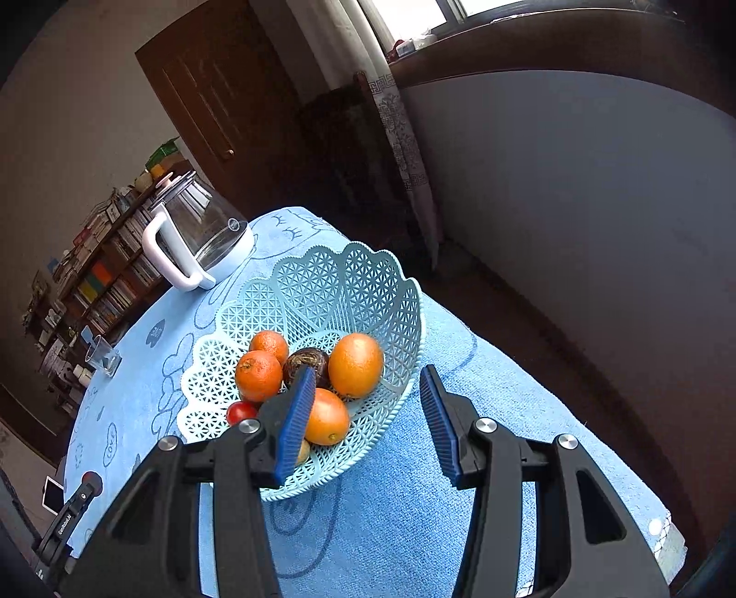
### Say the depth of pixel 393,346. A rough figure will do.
~0.20 m

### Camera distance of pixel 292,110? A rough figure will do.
~1.45 m

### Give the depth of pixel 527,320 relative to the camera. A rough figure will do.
~0.88 m

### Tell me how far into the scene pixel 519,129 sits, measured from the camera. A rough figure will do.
~0.47 m

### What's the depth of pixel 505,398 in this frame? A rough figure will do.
~0.15 m

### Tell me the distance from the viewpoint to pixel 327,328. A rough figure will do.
~0.26 m

